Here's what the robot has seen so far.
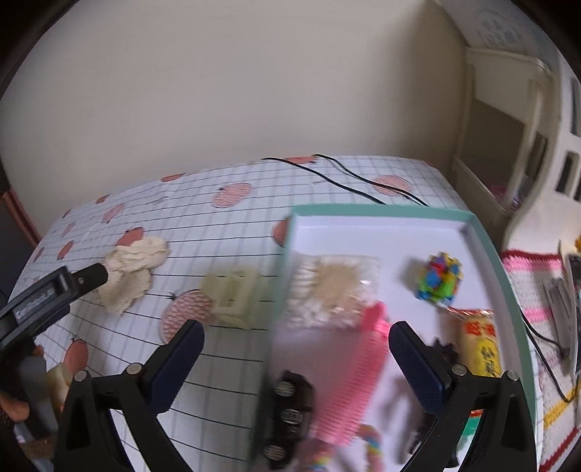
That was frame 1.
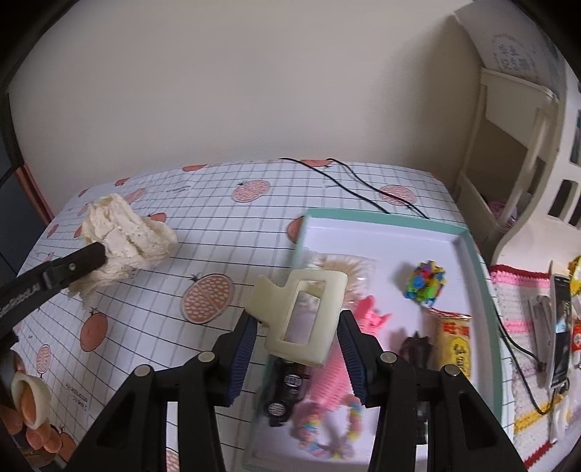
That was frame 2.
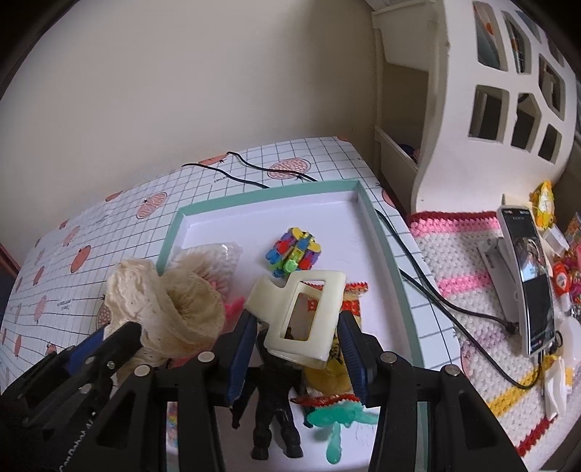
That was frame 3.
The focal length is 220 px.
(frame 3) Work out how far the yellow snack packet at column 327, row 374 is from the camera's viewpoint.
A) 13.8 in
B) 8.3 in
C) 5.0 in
C) 5.0 in

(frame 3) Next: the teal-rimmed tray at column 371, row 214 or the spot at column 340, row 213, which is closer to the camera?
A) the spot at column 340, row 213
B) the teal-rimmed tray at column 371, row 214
B) the teal-rimmed tray at column 371, row 214

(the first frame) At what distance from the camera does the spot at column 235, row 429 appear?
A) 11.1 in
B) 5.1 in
B) 5.1 in

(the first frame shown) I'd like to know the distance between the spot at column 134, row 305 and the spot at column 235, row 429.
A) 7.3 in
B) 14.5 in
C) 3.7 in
A) 7.3 in

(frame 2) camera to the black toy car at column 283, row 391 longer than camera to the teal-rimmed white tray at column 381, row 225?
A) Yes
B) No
B) No

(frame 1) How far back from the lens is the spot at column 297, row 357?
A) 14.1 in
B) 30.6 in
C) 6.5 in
C) 6.5 in

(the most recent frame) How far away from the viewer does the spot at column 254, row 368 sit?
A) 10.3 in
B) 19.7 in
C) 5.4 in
C) 5.4 in

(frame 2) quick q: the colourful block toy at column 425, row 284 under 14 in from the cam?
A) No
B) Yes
B) Yes

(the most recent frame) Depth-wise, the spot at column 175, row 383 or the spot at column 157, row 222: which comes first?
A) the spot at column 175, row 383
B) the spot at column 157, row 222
A) the spot at column 175, row 383

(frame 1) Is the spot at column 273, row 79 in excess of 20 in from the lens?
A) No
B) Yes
A) No

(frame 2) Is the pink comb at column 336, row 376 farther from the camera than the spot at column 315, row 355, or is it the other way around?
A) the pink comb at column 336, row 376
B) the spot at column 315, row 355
A) the pink comb at column 336, row 376

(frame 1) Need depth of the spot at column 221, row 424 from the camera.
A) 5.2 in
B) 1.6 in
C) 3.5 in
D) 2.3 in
A) 5.2 in

